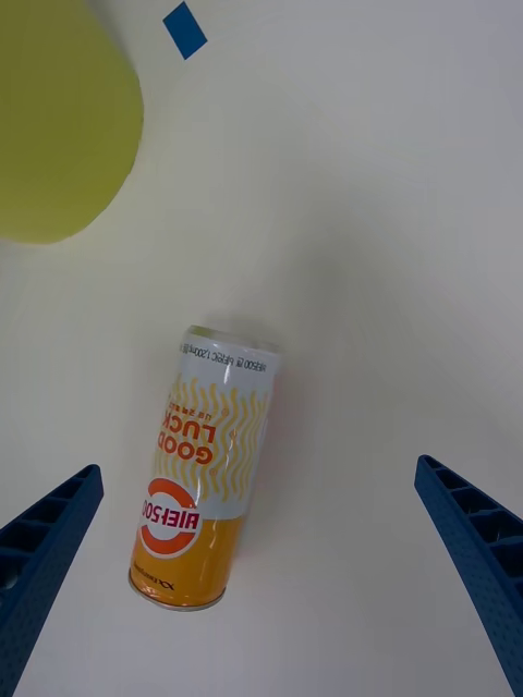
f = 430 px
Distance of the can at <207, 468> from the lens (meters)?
0.200 m
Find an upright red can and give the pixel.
no upright red can in view
